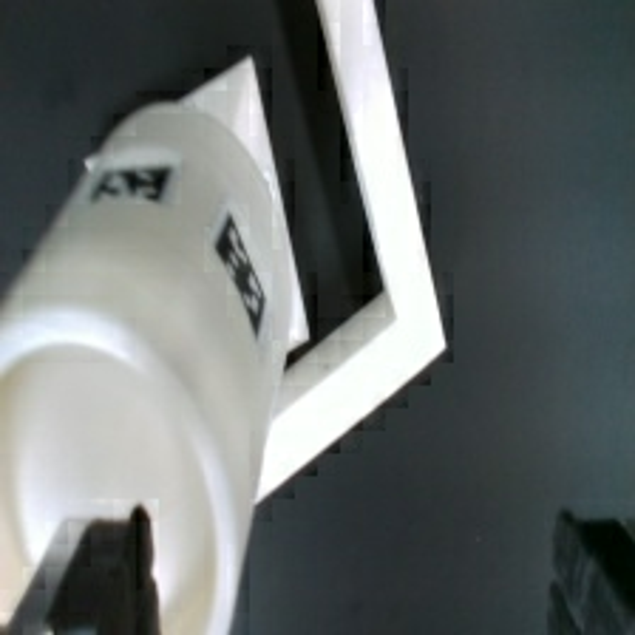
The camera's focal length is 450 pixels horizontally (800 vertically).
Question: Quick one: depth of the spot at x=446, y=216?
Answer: approx. 9.6 inches

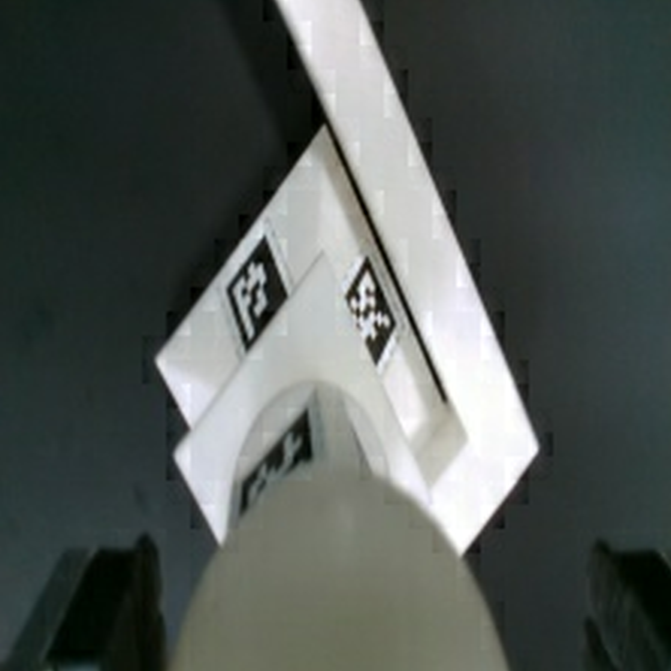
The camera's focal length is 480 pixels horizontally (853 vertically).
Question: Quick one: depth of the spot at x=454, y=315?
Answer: approx. 6.8 inches

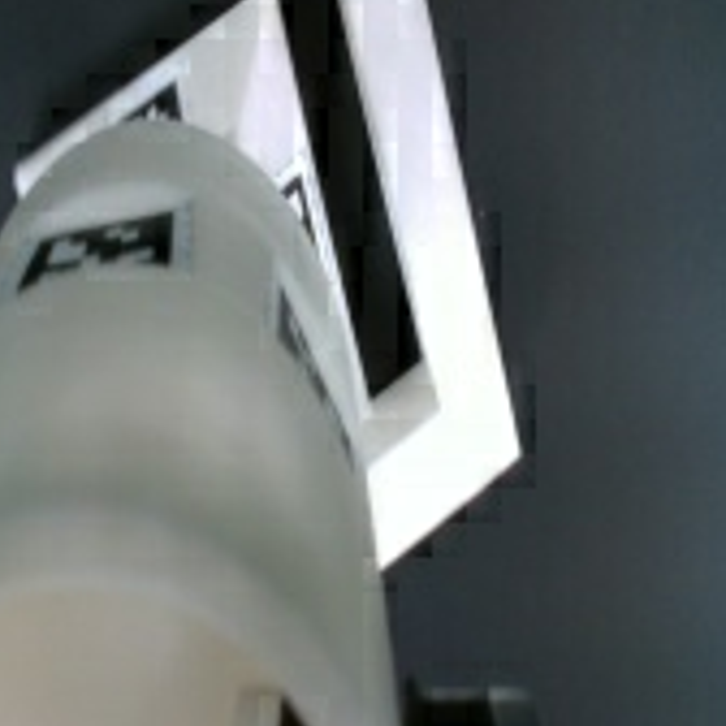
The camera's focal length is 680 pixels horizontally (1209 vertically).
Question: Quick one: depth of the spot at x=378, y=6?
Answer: approx. 7.5 inches

